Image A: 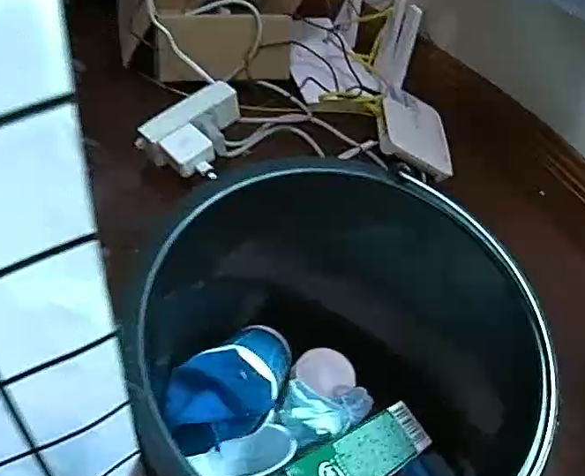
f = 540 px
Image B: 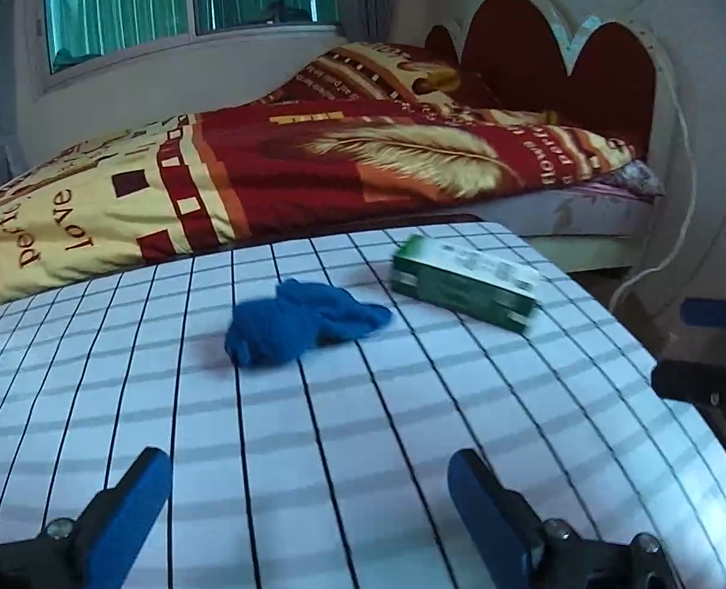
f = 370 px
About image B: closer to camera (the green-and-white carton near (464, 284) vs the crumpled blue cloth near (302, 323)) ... crumpled blue cloth
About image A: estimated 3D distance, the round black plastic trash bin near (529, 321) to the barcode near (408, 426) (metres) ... 0.11
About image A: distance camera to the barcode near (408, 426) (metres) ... 0.34
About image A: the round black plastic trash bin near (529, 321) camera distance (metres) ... 0.29
